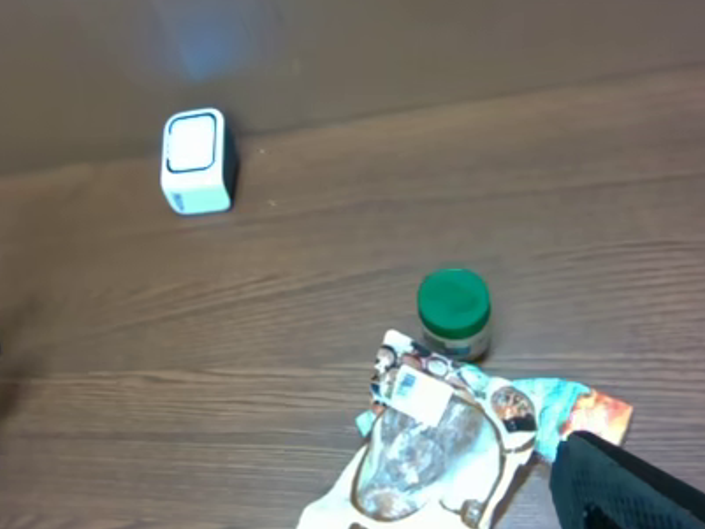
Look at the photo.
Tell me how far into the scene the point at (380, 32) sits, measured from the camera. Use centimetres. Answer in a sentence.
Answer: Measured from the camera, the point at (380, 32) is 70.9 cm away.
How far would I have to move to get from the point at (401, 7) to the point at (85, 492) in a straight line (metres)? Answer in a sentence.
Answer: The point at (401, 7) and the point at (85, 492) sit about 0.660 m from each other.
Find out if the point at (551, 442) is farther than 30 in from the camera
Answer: No.
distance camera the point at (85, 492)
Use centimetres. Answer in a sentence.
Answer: The distance from the camera to the point at (85, 492) is 59.3 cm.
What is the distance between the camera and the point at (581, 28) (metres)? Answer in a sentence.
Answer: The distance between the lens and the point at (581, 28) is 0.708 m.
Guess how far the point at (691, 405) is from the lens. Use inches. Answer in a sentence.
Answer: The range from the camera to the point at (691, 405) is 21.4 in.
